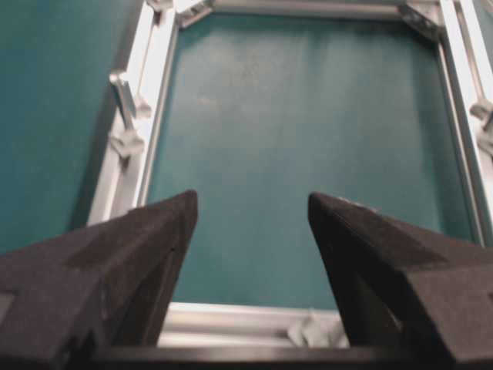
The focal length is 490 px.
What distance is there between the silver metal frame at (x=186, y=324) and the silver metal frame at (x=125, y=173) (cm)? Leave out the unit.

11.9

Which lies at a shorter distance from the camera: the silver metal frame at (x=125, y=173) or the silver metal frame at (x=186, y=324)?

silver metal frame at (x=186, y=324)

